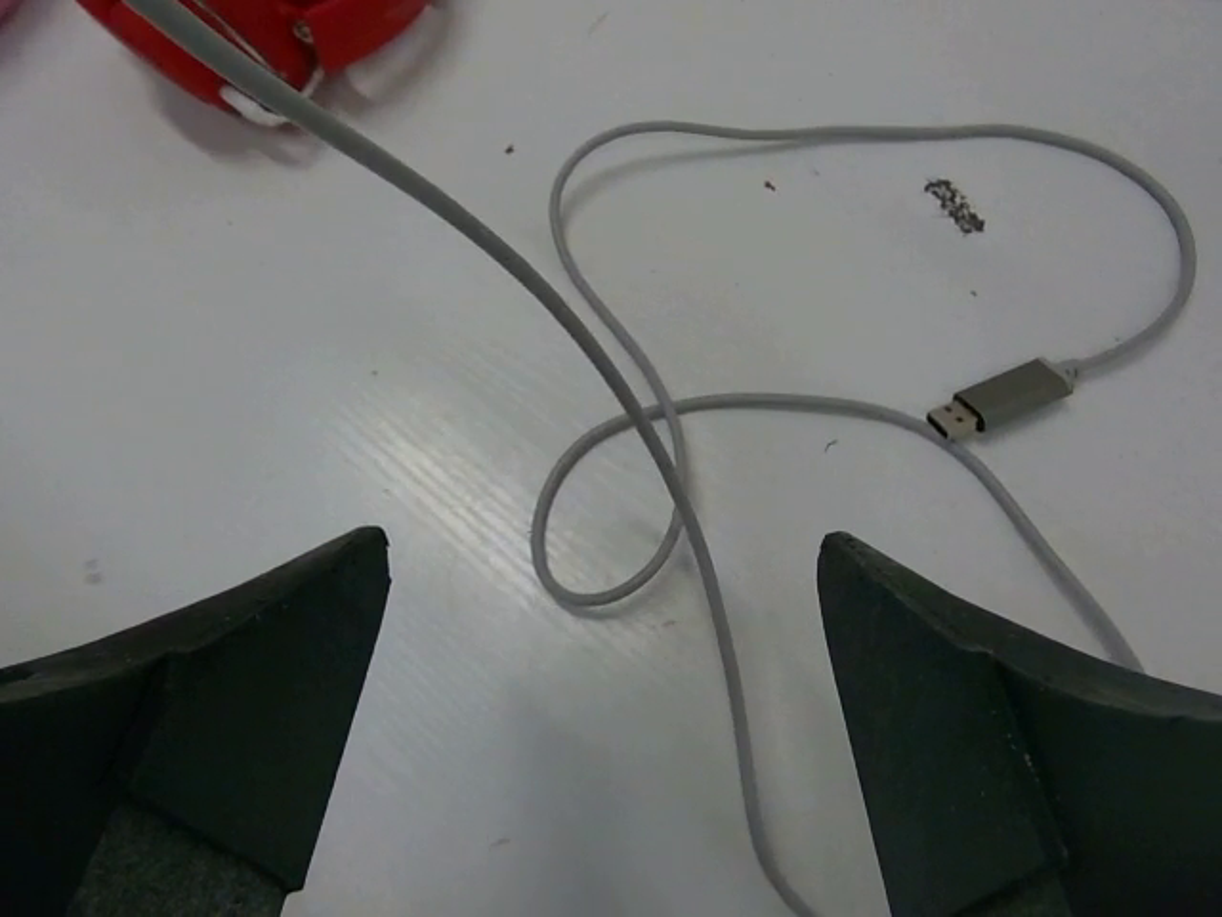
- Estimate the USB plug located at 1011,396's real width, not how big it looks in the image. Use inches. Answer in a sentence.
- Measured across, the USB plug located at 1011,396 comes to 0.6 in.
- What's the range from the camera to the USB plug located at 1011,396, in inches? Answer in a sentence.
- The camera sees the USB plug located at 1011,396 at a depth of 10.0 in.
